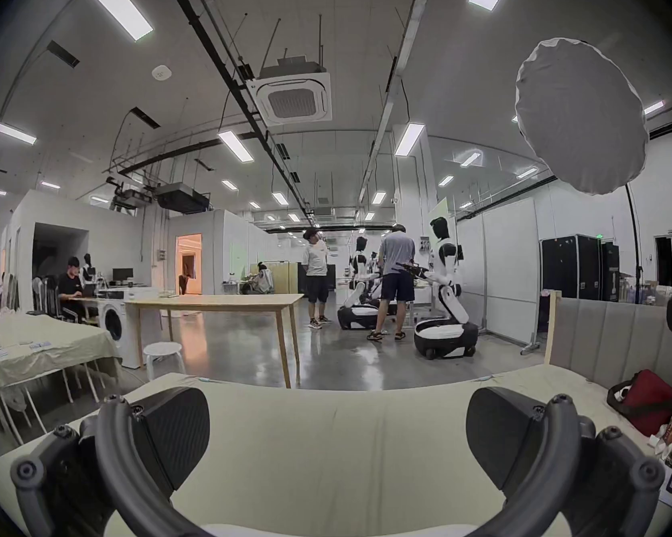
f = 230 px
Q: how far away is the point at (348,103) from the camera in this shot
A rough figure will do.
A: 478 centimetres
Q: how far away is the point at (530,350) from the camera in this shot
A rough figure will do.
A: 187 centimetres
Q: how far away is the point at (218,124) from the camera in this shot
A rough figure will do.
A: 477 centimetres
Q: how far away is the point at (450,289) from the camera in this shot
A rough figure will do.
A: 228 centimetres
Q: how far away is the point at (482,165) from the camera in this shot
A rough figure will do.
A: 652 centimetres
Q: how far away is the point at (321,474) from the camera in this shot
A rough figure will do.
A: 40 centimetres
